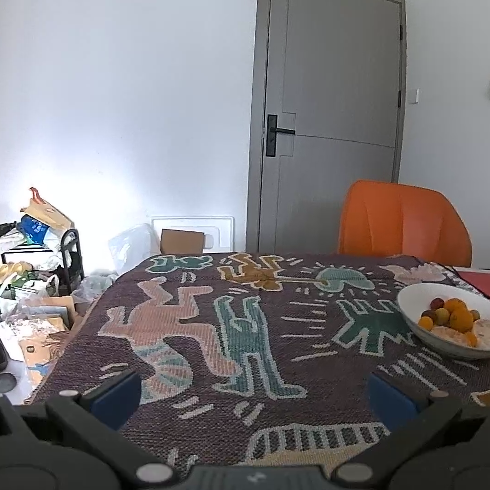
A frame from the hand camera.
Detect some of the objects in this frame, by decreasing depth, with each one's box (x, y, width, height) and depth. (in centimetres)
- brown cardboard box: [161, 229, 44, 25]; 184.3 cm
- white plastic bag: [108, 224, 51, 51]; 170.3 cm
- white plastic bag: [71, 274, 46, 32]; 168.5 cm
- orange chair: [338, 180, 134, 86]; 96.9 cm
- orange fruit: [449, 307, 25, 26]; 43.5 cm

